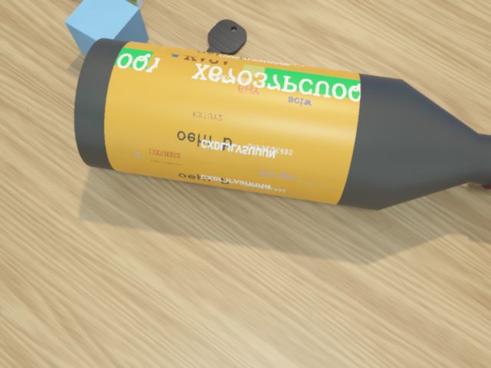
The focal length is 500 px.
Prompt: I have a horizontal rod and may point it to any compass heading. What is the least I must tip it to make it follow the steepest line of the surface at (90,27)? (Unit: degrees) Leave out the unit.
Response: 0

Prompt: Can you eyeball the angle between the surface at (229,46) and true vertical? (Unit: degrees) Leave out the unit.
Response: 90

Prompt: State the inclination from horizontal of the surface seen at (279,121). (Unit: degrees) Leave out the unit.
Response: 19

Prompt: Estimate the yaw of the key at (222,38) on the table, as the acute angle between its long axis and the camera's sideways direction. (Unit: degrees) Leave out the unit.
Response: 52

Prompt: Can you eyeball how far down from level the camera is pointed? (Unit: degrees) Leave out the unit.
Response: 72

